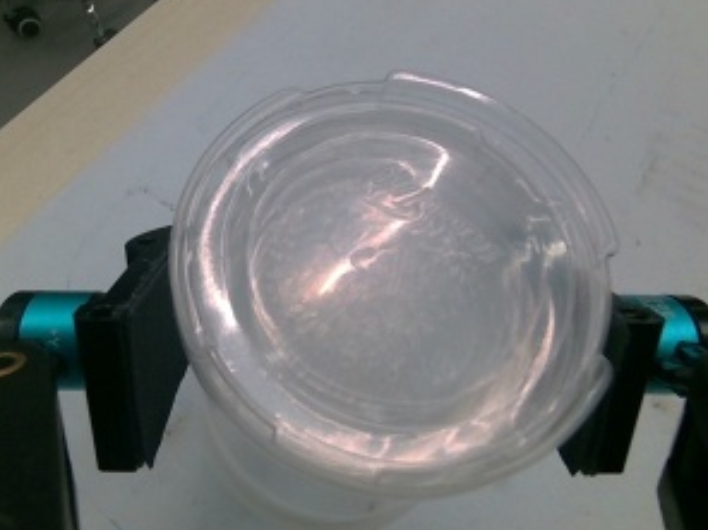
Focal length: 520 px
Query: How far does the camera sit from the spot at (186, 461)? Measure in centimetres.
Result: Estimated at 21.7 centimetres.
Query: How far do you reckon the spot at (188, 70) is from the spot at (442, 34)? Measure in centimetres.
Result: That's roughly 15.9 centimetres.
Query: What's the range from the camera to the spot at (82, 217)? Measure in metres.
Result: Roughly 0.252 metres.
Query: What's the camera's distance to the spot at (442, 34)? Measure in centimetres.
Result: That's 33.0 centimetres.
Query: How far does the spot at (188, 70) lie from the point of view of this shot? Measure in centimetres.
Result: Approximately 29.6 centimetres.
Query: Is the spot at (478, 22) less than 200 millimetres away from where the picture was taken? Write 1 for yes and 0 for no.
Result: 0
